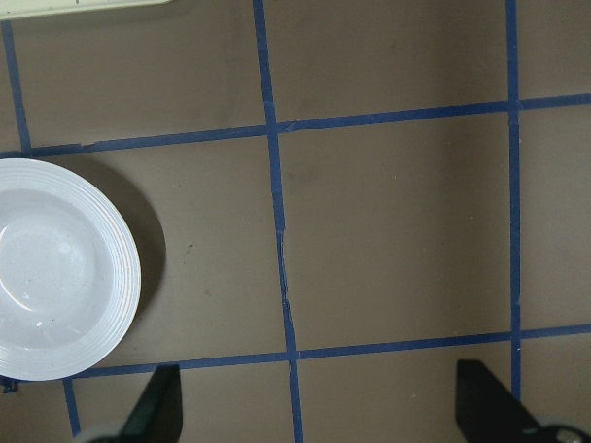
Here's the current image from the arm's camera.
Query: How far does the hand need to go straight ahead to be even with the plate @ (53,260) in inches? No need to be exact.
Result: 12 inches
Query: Which way is the plate @ (53,260), left or right of the gripper jaws?
Result: Left
